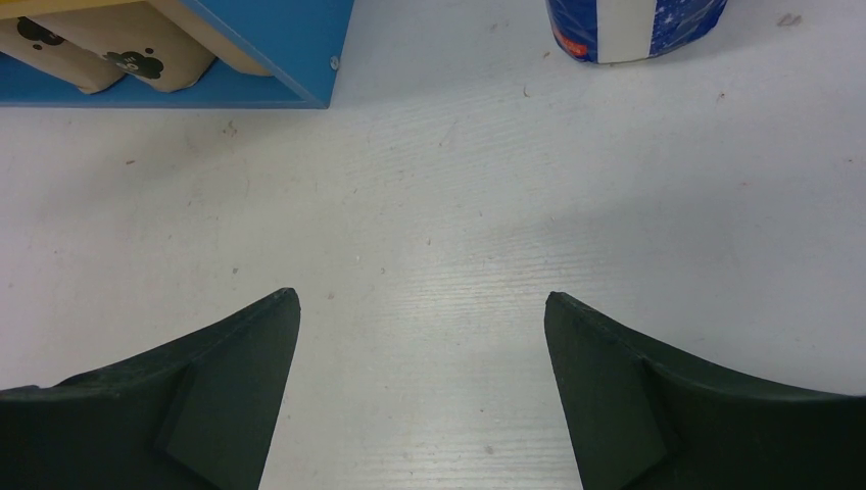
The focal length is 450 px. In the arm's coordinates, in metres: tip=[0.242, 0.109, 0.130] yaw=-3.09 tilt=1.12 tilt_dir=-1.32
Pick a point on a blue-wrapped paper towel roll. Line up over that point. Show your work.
Blue-wrapped paper towel roll: at (609, 31)
Spot straight below the gripper: (504, 315)
Error right in the image ≈ 0.071 m
Error up in the image ≈ 0.153 m
Image right, in the arm's axes = (cos(yaw), sin(yaw)) = (cos(-3.09), sin(-3.09)) = (-0.999, -0.052)
Image up, in the arm's axes = (-sin(yaw), cos(yaw)) = (0.052, -0.999)
Move = error right * image right + error up * image up = 0.071 * (-0.999, -0.052) + 0.153 * (0.052, -0.999) = (-0.063, -0.157) m
New position = tip + move = (0.242, 0.109) + (-0.063, -0.157) = (0.179, -0.048) m
Distance to move = sqrt((-0.063)^2 + (-0.157)^2) = 0.169 m
Already lined up (within 0.02 m)? 0.169 >= 0.02, so no
